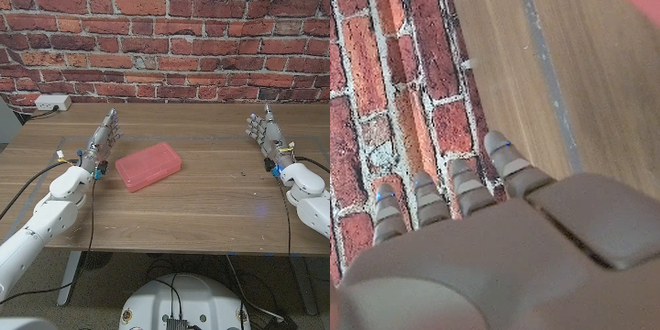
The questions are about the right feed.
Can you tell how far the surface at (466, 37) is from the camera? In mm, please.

I'd say 501 mm.

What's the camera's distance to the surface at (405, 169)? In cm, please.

It's 50.3 cm away.

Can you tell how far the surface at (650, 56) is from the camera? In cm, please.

16.9 cm.

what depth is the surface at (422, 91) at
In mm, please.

518 mm.

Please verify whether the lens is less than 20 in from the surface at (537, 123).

yes

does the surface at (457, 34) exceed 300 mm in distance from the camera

yes

